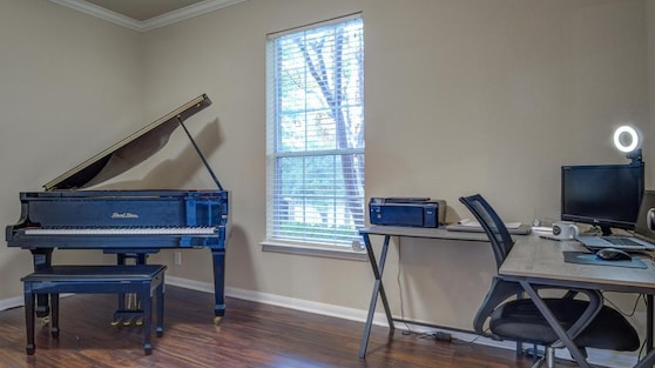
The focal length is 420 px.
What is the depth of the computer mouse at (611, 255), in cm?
160.4
